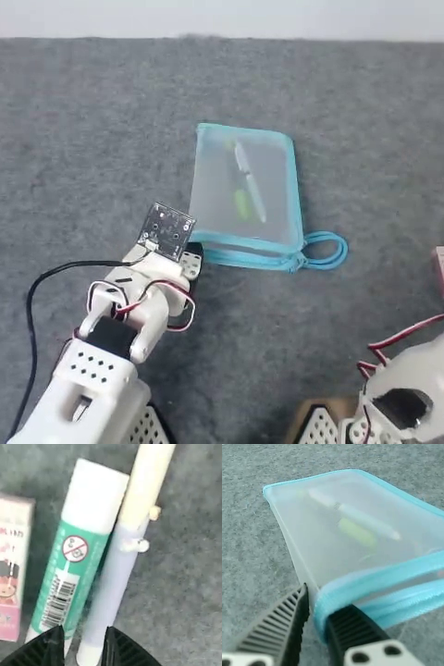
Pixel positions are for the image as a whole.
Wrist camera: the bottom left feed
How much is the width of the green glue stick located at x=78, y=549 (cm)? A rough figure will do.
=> 2 cm.
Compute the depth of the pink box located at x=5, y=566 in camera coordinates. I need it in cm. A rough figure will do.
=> 12 cm.
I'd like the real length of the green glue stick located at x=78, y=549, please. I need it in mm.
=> 70 mm.
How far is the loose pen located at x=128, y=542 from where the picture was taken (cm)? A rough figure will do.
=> 12 cm.
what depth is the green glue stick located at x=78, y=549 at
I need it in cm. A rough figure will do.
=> 12 cm.
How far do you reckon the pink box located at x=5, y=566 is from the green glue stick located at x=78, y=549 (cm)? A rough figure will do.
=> 3 cm.
